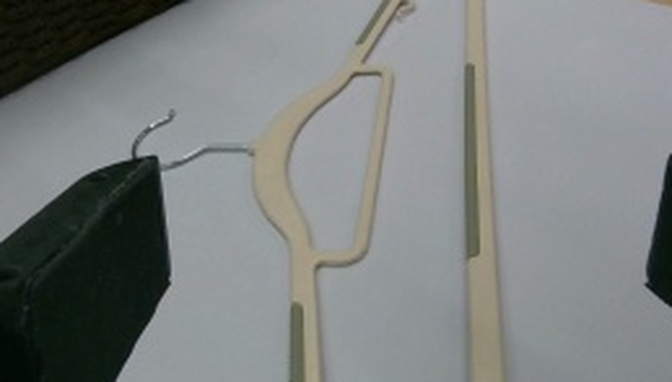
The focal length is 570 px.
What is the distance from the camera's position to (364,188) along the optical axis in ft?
0.944

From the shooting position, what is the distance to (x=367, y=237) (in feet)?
0.868

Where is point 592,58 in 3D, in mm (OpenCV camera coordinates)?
(157, -80, 332)

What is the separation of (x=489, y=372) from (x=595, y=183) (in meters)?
0.112

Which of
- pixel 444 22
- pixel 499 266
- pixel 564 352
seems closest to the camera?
pixel 564 352

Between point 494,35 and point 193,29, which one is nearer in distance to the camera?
point 494,35

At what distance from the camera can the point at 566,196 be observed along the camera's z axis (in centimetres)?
26.3

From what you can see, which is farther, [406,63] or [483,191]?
[406,63]

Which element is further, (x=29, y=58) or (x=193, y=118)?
(x=29, y=58)

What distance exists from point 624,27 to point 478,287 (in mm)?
224

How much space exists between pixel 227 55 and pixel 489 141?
203 mm

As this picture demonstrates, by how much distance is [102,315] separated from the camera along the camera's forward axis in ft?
0.257

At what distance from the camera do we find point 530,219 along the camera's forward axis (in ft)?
0.844

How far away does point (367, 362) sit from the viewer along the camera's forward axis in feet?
0.731

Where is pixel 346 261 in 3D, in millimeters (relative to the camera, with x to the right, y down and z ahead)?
(5, 31, 257)

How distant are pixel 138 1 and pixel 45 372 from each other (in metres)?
0.430

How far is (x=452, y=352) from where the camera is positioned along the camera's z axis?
22.0 cm

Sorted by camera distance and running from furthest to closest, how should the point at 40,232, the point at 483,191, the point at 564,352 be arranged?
the point at 483,191 > the point at 564,352 > the point at 40,232

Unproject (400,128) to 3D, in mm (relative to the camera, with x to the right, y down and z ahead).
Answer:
(37, -35, 316)

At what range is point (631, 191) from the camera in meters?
0.258

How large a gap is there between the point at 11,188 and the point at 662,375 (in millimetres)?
337

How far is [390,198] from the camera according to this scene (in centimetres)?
28.0

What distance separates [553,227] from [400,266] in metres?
0.071
